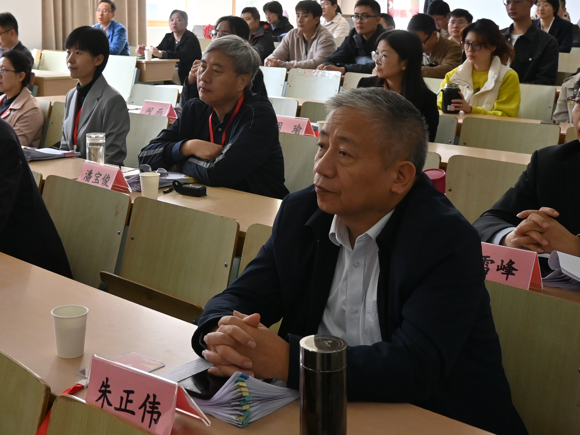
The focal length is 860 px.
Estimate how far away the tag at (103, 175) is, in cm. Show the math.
Endpoints: (78, 176), (130, 189)
Real span ≈ 19.8 cm
Apparent span = √((130 − 78)² + (189 − 176)²) = 54 px
Depth = focal length × real span / apparent span = 860 × 19.8 / 54 = 315.3 cm
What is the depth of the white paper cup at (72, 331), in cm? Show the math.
Endpoints: (69, 304), (69, 358)
Real span ≈ 10.2 cm
Apparent span = 358 − 304 = 54 px
Depth = focal length × real span / apparent span = 860 × 10.2 / 54 = 162.4 cm
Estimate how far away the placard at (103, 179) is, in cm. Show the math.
Endpoints: (78, 176), (129, 189)
Real span ≈ 19.6 cm
Apparent span = √((129 − 78)² + (189 − 176)²) = 53 px
Depth = focal length × real span / apparent span = 860 × 19.6 / 53 = 318.0 cm
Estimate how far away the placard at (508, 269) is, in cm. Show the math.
Endpoints: (483, 262), (540, 273)
Real span ≈ 14.2 cm
Apparent span = √((540 − 483)² + (273 − 262)²) = 58 px
Depth = focal length × real span / apparent span = 860 × 14.2 / 58 = 210.6 cm
